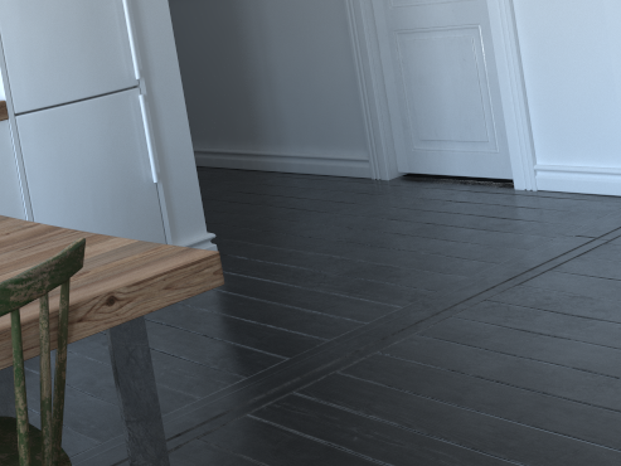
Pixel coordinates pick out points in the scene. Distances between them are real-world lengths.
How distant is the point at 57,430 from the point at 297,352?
176 centimetres

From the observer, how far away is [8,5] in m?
3.99

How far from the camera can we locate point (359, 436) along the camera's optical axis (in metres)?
2.97

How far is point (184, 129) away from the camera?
15.4 feet

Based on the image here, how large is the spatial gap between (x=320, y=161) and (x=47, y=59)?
2413mm

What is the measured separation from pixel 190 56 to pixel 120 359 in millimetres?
4984

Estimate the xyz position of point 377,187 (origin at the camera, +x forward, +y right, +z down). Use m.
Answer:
(5.78, 0.34, -0.24)

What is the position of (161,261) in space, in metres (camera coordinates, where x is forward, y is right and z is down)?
(2.06, -0.27, 0.05)

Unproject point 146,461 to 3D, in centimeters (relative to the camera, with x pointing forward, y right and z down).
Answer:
(218, -31, 43)

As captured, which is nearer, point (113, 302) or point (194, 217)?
point (113, 302)

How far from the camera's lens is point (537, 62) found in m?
5.03

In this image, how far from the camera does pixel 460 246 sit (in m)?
4.52

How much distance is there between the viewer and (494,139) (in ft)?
17.8

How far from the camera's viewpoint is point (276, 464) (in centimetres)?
288

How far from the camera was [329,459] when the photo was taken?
2874mm

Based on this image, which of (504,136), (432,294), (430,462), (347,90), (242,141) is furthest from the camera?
(242,141)

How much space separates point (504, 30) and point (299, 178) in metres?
1.66

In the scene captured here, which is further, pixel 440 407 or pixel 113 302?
pixel 440 407

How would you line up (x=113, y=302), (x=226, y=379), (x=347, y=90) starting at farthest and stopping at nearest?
(x=347, y=90)
(x=226, y=379)
(x=113, y=302)

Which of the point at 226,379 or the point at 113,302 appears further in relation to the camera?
the point at 226,379

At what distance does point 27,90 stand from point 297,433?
1.80 metres

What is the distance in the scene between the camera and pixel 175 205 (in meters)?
4.69

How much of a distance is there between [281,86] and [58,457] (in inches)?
181
